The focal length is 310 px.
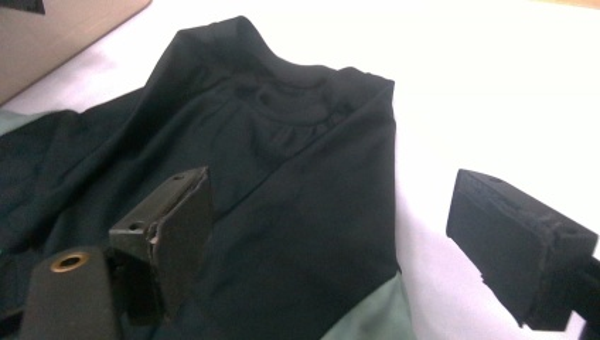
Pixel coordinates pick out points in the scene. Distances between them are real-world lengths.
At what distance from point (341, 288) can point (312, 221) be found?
44mm

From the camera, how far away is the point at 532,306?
6.3 cm

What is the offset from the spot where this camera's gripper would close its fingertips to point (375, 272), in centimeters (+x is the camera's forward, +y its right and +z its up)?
(4.5, 3.0, -4.4)

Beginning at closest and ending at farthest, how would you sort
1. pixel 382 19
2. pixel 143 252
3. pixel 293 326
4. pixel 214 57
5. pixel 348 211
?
pixel 143 252 < pixel 293 326 < pixel 348 211 < pixel 214 57 < pixel 382 19

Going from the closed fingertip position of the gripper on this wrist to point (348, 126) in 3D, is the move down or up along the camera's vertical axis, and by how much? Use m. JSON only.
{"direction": "up", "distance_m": 0.038}

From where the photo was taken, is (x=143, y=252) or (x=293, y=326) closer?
(x=143, y=252)

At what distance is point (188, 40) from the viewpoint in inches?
9.40

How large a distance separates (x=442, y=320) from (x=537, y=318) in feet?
0.349

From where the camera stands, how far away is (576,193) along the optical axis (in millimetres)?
181

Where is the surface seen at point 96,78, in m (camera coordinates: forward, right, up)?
(0.317, -0.210, 0.096)

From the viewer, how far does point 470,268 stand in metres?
0.168

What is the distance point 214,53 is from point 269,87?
55 mm

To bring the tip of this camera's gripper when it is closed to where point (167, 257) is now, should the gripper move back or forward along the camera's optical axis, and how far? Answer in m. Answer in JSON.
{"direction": "back", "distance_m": 0.040}

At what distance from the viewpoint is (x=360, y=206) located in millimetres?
183

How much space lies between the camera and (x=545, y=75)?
9.19 inches

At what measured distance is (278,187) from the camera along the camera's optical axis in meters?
0.201

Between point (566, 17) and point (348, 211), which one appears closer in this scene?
point (348, 211)

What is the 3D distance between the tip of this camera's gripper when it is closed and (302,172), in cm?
8.9

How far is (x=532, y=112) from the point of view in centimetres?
21.7

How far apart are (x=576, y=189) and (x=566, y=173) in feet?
0.036

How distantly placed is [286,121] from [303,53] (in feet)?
0.322

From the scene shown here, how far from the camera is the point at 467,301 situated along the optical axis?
6.28 inches

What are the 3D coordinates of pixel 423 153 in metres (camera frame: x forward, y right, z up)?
(0.212, 0.087, 0.012)

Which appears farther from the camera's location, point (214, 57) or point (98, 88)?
point (98, 88)

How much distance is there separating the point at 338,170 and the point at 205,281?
0.103m

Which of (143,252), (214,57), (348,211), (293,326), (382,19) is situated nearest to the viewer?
(143,252)

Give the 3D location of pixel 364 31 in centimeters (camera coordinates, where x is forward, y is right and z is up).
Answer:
(29.6, 6.4, 13.5)
